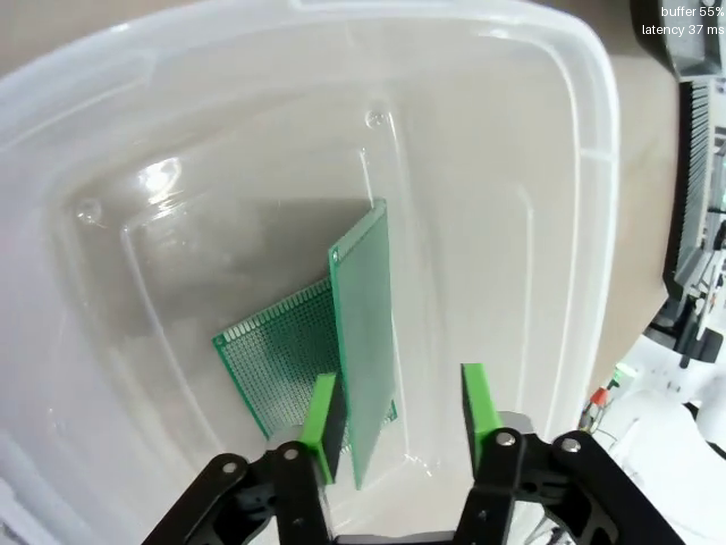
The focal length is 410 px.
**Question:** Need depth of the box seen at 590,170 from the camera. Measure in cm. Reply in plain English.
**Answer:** About 13.8 cm.

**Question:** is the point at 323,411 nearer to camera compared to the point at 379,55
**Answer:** yes

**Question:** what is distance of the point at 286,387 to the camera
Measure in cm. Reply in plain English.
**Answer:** I'd say 20.8 cm.

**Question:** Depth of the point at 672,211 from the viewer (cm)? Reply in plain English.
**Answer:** Roughly 53.8 cm.

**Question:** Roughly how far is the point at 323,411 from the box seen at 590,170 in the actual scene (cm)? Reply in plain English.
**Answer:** Roughly 13.0 cm in a straight line.

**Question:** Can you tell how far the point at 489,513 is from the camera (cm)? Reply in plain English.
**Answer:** Approximately 7.5 cm.

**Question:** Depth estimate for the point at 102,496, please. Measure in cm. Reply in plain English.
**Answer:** About 16.4 cm.

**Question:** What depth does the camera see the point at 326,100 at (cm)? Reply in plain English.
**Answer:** It's 17.0 cm away.

